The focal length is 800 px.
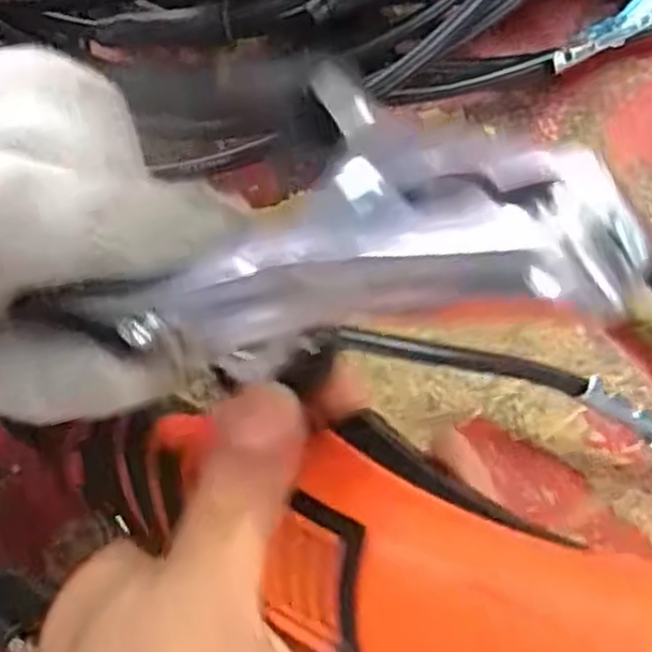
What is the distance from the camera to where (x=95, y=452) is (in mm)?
239

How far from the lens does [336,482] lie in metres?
0.194

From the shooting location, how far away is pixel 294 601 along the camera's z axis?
0.188 metres

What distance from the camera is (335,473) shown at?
19.5 cm

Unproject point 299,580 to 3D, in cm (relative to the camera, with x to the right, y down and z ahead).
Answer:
(-0.6, 5.4, 18.8)

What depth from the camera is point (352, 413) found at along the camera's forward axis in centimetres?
20.3

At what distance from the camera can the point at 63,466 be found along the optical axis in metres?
0.242

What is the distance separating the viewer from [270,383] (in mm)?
183

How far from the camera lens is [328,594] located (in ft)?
0.605

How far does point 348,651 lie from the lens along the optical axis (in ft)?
0.591
